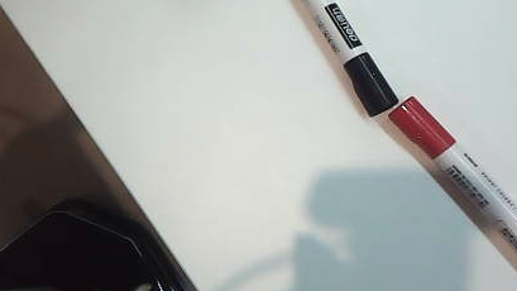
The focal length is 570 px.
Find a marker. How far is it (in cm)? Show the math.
Location: (411, 117)
Edges: (480, 210), (503, 189)
Apparent span = √((503 − 480)² + (210 − 189)²) = 31 px
Actual span ≈ 1.5 cm
Depth = focal length × actual span / apparent span = 570 × 1.5 / 31 = 27.6 cm
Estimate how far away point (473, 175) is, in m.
0.282
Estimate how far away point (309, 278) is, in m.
0.303
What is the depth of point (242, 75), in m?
0.334
